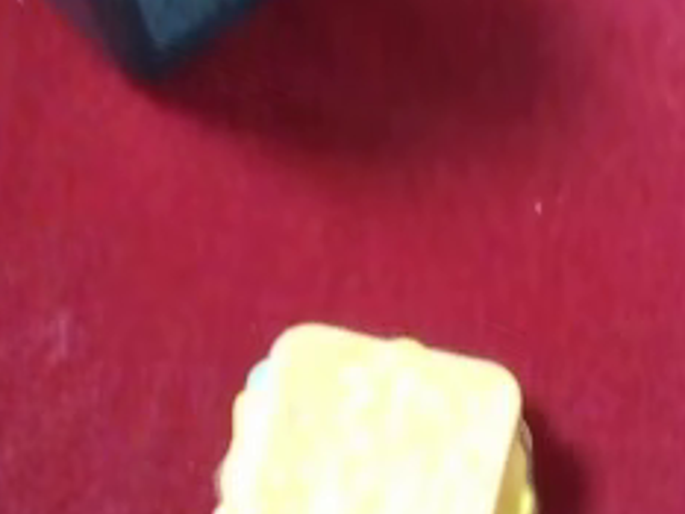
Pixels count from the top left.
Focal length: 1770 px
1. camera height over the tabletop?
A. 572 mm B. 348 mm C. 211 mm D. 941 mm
B
